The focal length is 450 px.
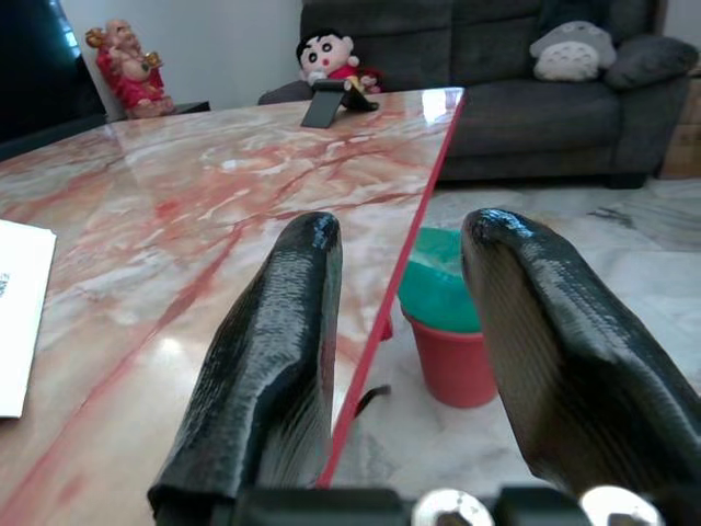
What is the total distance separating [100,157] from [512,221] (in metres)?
0.852

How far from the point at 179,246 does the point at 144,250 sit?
0.035 m

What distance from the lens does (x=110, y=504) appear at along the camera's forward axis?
0.630ft

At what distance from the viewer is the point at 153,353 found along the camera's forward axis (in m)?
0.275

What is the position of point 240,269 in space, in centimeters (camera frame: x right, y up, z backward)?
(-8.1, -0.9, -34.8)

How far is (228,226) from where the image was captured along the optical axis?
42.2 cm

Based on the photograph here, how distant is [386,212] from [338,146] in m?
0.230

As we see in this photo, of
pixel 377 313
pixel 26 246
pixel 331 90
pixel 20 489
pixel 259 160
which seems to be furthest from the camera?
pixel 331 90

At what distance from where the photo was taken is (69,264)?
1.334 feet

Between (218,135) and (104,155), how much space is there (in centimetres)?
21.1

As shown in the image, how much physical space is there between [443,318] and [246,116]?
0.567 meters

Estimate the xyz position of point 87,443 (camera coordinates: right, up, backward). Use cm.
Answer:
(-12.9, -9.4, -22.3)

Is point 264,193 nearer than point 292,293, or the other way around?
point 292,293

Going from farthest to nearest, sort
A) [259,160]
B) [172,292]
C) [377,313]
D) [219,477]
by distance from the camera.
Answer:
1. [259,160]
2. [172,292]
3. [377,313]
4. [219,477]

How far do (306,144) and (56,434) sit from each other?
19.01 inches

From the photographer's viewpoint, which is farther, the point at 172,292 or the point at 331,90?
the point at 331,90

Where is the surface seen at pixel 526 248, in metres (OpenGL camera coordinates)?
(0.030, 0.001, -0.071)

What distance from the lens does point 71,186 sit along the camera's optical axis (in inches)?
25.47

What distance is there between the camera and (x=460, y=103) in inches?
28.55

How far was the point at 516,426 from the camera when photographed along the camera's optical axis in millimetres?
77

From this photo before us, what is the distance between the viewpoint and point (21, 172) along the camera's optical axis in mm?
785

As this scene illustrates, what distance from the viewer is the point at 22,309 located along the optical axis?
1.086ft

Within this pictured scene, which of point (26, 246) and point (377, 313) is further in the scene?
point (26, 246)
